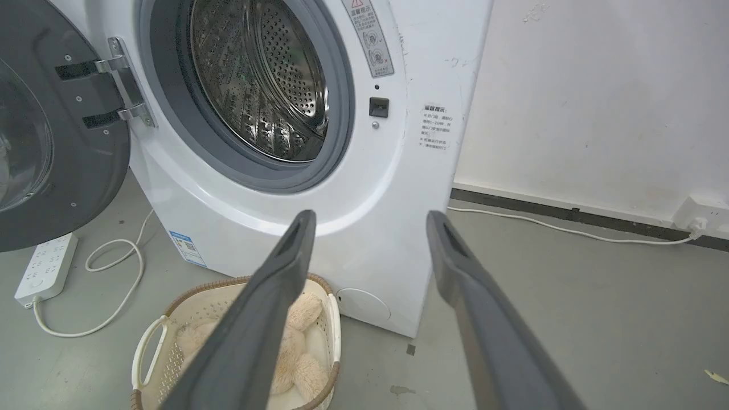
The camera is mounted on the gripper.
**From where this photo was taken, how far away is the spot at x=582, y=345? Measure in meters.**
About 0.566 m.

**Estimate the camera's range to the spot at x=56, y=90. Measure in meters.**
About 0.375 m.

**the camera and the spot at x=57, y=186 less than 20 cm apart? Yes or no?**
No.

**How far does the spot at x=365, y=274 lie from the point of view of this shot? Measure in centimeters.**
About 48.5 cm.

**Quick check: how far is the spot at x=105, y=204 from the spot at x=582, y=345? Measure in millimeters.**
About 985 mm.

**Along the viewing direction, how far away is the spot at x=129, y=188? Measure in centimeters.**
About 105.1 cm.

